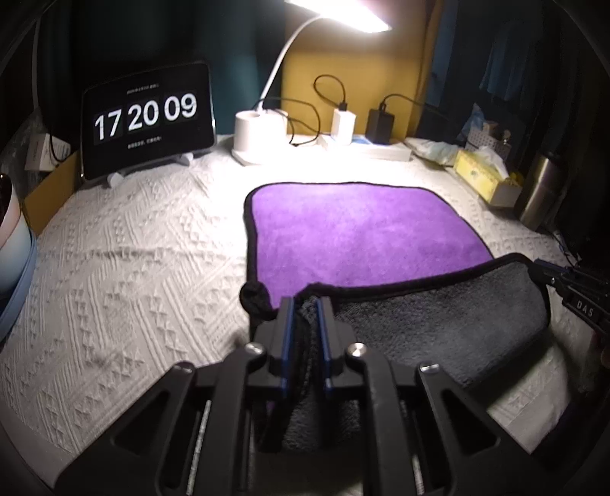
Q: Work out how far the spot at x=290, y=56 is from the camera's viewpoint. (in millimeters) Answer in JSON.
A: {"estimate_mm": 327}
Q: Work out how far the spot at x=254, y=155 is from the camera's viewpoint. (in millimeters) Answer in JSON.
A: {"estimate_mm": 353}
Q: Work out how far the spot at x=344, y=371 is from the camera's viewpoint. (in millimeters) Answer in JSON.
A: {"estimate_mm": 72}
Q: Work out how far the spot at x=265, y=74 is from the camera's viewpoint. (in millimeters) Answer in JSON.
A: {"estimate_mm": 353}
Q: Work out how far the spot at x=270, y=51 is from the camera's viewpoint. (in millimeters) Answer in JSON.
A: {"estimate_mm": 319}
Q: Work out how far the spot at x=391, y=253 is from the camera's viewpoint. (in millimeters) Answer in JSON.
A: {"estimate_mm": 223}
